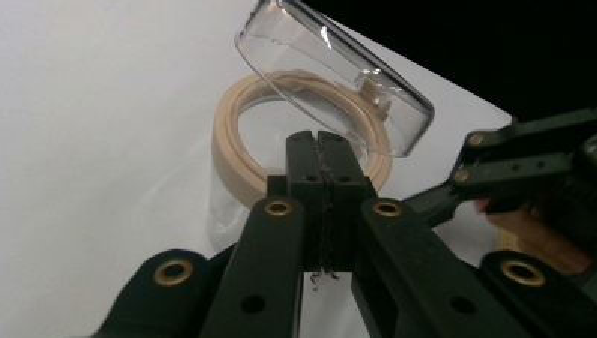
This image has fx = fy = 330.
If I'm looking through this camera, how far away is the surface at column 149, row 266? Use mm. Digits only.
61
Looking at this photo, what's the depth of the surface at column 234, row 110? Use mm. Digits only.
140
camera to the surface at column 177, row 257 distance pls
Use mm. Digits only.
64
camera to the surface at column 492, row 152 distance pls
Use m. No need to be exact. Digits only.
0.16
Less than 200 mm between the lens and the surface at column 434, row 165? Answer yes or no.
no
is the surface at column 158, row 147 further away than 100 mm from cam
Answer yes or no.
yes
